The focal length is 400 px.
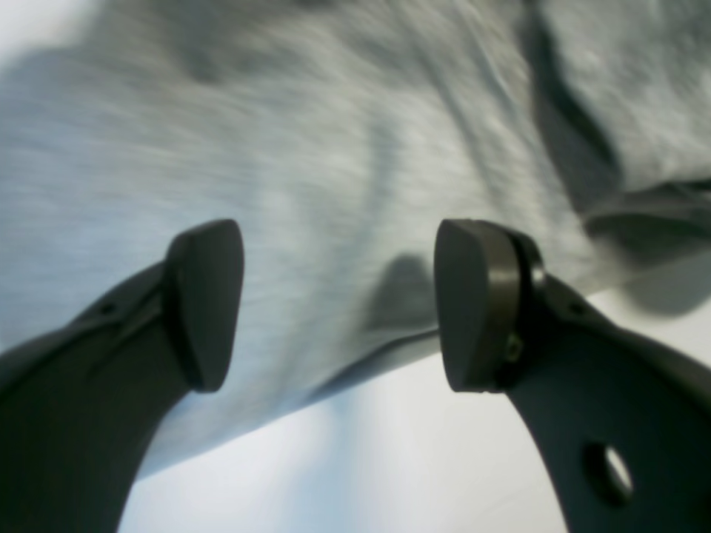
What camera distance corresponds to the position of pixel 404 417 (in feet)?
0.530

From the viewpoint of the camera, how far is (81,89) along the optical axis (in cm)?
17.7

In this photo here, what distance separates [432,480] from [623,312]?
0.310 ft

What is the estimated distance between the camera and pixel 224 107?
170mm

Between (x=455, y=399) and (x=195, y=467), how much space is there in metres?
0.118

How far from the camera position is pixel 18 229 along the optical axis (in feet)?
0.584

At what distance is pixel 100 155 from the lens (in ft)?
0.576

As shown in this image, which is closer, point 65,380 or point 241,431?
point 65,380

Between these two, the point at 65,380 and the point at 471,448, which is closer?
the point at 65,380

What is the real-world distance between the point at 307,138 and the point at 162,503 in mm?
172

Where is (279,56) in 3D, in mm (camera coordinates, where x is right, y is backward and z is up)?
(-31, -165, 86)

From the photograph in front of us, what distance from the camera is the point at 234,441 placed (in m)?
0.173

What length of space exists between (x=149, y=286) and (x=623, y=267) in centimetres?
14.4

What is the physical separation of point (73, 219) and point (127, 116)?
0.051 metres

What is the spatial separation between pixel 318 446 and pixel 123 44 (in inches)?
7.60

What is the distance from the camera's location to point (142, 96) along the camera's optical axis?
0.174 m

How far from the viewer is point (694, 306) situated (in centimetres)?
14.5

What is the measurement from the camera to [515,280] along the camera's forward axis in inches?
3.02

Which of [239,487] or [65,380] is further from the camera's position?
[239,487]

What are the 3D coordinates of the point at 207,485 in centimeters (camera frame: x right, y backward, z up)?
(-6.6, -17.5, -9.7)

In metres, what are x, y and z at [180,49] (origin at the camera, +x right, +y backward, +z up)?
(-0.075, -0.171, 0.093)
